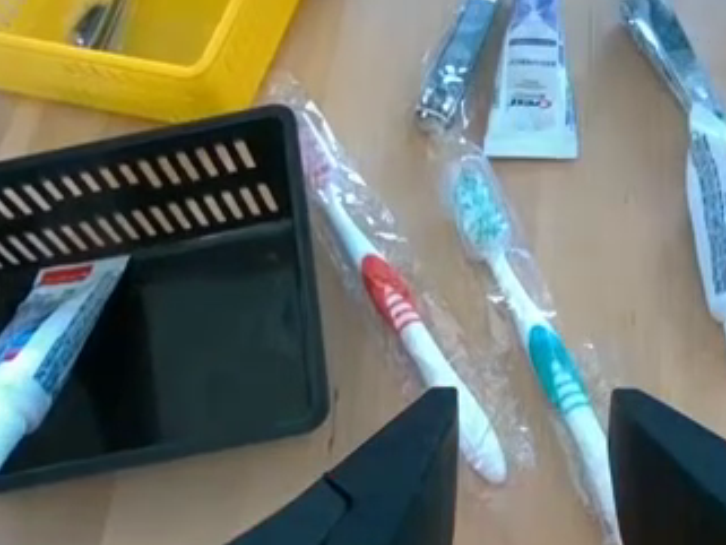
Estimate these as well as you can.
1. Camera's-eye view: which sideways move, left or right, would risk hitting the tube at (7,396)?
left
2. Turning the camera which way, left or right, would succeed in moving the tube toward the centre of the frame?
left
